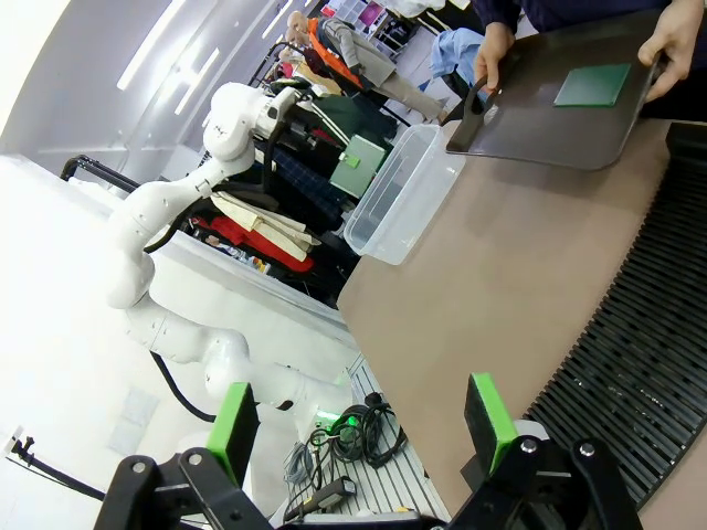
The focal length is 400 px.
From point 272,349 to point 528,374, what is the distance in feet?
5.90

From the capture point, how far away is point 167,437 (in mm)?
2119

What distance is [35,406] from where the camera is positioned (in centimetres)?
186.0

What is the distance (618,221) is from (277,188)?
1769 mm

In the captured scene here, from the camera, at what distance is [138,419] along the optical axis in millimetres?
2047

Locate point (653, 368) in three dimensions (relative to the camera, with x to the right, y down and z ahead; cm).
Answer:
(27.9, 8.9, 28.9)

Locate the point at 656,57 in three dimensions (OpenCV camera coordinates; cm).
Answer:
(37.2, -26.5, 33.3)

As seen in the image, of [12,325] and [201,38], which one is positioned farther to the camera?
[201,38]

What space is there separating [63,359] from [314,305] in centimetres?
158.5

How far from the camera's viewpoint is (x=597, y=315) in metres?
0.38

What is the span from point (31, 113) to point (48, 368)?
4.924 ft

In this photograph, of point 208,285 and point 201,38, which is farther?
point 201,38

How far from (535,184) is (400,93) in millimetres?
2863

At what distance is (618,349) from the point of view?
0.34m

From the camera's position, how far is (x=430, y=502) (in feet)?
2.05

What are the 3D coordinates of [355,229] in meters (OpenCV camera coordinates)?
(0.002, -0.107, 0.968)

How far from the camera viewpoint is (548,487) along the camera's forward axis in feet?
0.29

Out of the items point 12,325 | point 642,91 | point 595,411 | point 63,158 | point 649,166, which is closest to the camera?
point 595,411

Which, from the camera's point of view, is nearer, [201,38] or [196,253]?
[196,253]

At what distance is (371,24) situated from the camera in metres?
6.90

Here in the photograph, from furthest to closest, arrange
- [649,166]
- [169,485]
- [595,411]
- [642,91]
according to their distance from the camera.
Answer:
[649,166]
[642,91]
[595,411]
[169,485]

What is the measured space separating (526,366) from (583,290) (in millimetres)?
118

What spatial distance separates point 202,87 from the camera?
539.4cm
